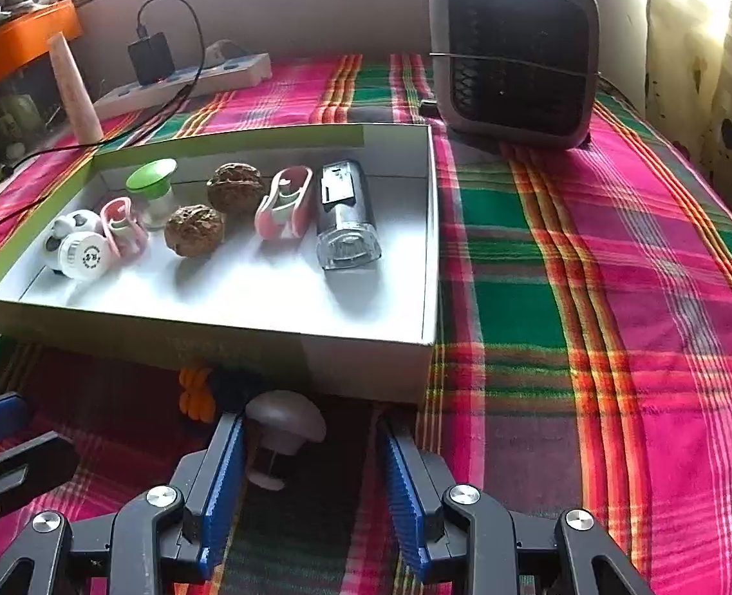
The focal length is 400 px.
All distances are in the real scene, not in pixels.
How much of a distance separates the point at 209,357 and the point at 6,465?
8.2cm

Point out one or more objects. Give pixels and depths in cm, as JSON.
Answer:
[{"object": "plaid tablecloth", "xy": [601, 301], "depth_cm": 16.2}, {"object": "pink clip", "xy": [286, 201], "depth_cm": 19.9}, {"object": "small orange toy", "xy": [192, 391], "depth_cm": 12.1}, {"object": "shallow box", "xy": [363, 362], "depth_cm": 11.7}, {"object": "small heater", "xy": [514, 53], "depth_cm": 20.9}]

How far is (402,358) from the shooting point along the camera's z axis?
11.3cm

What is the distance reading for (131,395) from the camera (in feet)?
0.450

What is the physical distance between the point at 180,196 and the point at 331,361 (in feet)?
0.592

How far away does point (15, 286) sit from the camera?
0.172 m

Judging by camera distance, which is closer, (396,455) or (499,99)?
(396,455)

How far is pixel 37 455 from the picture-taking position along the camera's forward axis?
0.086m

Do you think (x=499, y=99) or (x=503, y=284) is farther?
(x=499, y=99)

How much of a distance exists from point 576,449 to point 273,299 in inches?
5.33

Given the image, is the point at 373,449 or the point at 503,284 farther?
the point at 503,284

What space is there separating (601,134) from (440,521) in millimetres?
355

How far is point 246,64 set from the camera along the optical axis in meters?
0.392

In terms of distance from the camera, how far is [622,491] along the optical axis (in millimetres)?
105

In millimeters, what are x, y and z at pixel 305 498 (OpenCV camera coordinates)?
(-18, 63, 113)

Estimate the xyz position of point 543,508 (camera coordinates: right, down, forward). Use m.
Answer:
(0.060, 0.066, 0.106)

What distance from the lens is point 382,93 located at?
34.6cm

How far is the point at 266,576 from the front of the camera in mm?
95
